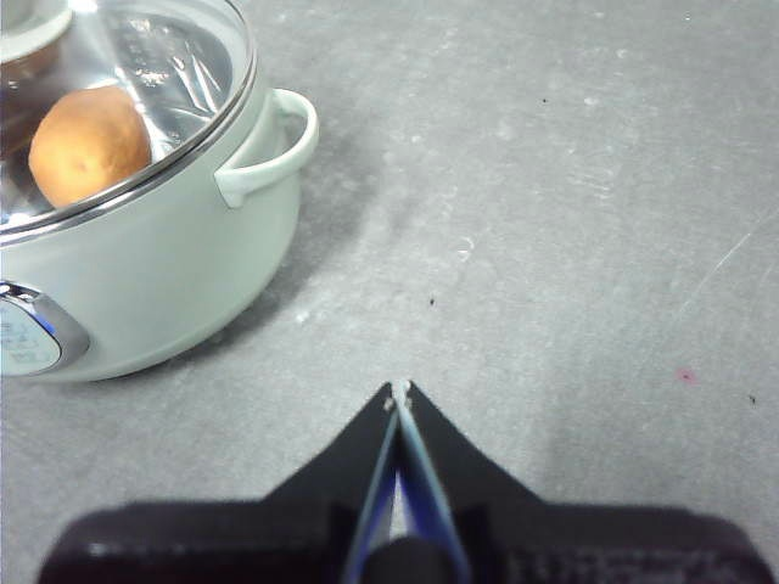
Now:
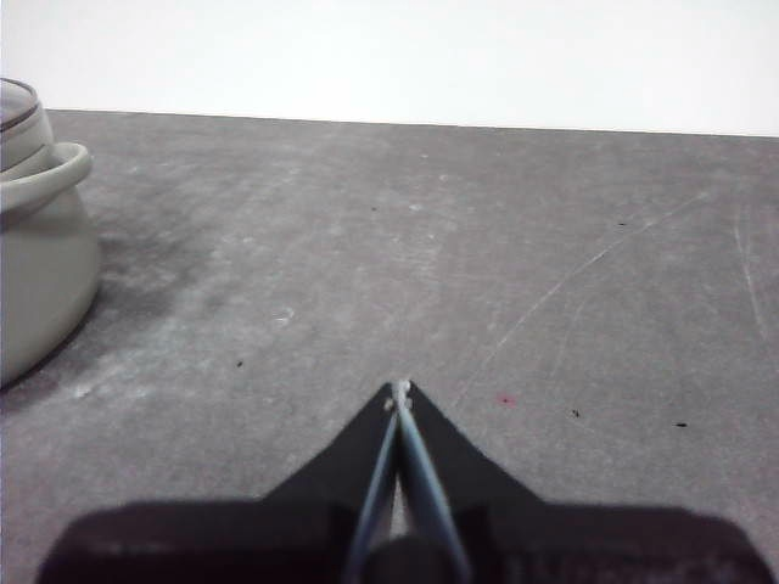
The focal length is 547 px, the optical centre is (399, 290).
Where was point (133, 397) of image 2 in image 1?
[346, 328]
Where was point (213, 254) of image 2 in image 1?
[386, 157]
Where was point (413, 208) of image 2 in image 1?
[588, 103]
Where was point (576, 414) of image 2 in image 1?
[752, 400]
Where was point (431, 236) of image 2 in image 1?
[609, 149]
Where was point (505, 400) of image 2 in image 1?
[686, 376]
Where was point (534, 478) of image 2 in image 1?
[708, 463]
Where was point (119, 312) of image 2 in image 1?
[313, 226]
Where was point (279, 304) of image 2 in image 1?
[458, 232]
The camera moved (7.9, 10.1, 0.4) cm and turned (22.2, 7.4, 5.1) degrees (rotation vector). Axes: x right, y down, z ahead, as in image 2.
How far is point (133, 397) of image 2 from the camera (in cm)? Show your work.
Same point in image 1: (346, 328)
Lens distortion: small
Corrected for the turn = (346, 328) rotated by (-22.2, -7.4, -5.1) degrees = (277, 572)
Shift in y = 572 - 397 = 175 px
Pixels from centre = 572 - 290 = 282 px
Depth = (focal length · move down - pixels from centre · move ahead) / shift = (547 · 10.1 - 282 · 0.4) / 175 = (5524.7 - 112.8) / 175 = 5411.9 / 175 = 30.9 cm
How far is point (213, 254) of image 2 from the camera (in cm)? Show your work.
Same point in image 1: (386, 157)
Lens distortion: small
Corrected for the turn = (386, 157) rotated by (-22.2, -7.4, -5.1) degrees = (312, 377)
Shift in y = 377 - 254 = 123 px
Pixels from centre = 377 - 290 = 87 px
Depth = (focal length · move down - pixels from centre · move ahead) / shift = (547 · 10.1 - 87 · 0.4) / 123 = (5524.7 - 34.8) / 123 = 5489.9 / 123 = 44.6 cm
